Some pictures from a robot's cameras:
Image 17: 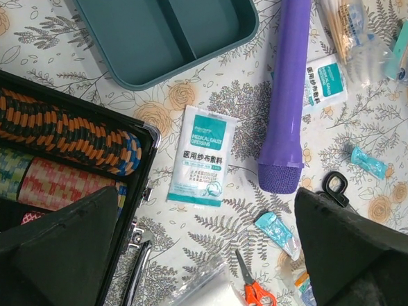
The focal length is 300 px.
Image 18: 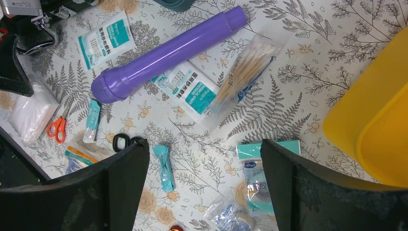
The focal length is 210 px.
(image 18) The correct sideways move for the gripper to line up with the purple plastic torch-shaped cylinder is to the left.
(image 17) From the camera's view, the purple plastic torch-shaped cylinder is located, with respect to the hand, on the right.
